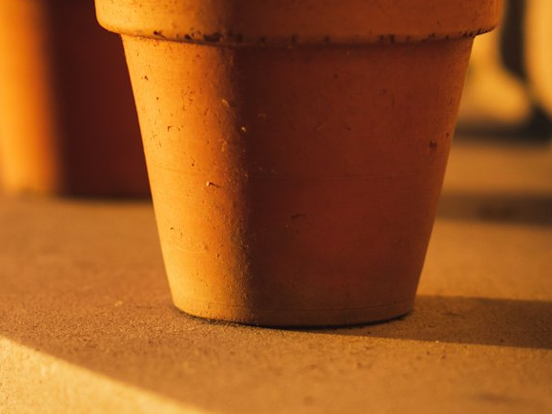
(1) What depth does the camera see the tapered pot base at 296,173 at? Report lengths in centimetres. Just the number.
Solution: 57
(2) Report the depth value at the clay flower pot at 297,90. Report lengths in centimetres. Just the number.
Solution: 56
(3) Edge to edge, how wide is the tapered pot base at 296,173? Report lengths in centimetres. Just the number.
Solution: 6
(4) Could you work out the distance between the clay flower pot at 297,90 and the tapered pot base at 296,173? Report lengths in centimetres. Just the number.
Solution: 2
